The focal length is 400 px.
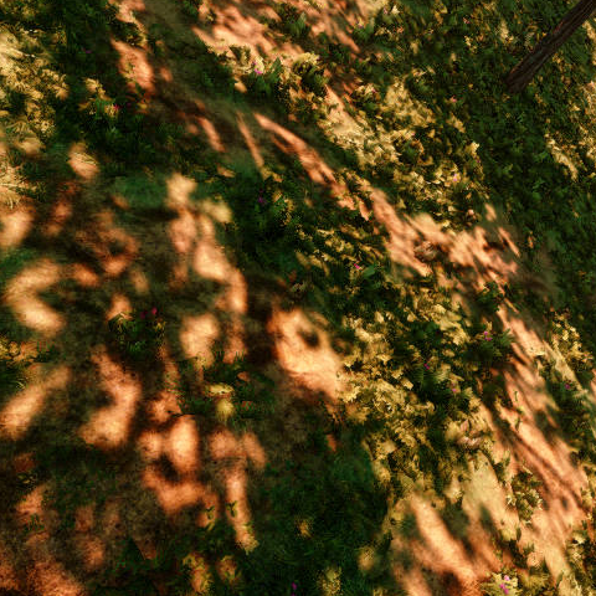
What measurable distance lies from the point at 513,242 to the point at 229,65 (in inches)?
274

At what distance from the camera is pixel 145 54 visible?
6509 mm

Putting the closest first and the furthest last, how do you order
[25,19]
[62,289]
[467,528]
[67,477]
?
1. [67,477]
2. [62,289]
3. [467,528]
4. [25,19]

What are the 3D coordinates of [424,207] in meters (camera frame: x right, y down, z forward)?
(2.59, -1.79, 8.03)

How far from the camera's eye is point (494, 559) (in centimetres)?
427

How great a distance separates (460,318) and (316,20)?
292 inches

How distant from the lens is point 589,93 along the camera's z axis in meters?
14.6

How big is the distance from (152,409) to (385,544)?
2.71m

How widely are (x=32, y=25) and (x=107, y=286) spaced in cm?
403

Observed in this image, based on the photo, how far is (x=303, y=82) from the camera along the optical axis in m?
8.06

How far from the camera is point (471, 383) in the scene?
5716mm

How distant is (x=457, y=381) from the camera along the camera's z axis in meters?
5.38

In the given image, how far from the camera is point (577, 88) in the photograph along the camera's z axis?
14.0 meters

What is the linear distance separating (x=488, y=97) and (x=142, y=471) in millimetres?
12328

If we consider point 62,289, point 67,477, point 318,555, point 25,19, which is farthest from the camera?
point 25,19

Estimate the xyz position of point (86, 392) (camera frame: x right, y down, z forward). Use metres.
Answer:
(-1.82, 0.85, 3.59)

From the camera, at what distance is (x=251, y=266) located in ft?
17.0

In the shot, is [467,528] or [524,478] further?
[524,478]

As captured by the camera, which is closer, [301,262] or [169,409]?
[169,409]

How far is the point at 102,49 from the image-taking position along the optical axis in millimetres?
6117

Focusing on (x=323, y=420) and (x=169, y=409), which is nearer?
(x=169, y=409)

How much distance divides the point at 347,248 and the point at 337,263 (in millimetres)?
414

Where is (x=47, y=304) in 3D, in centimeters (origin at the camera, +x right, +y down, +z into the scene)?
(-226, 9, 388)
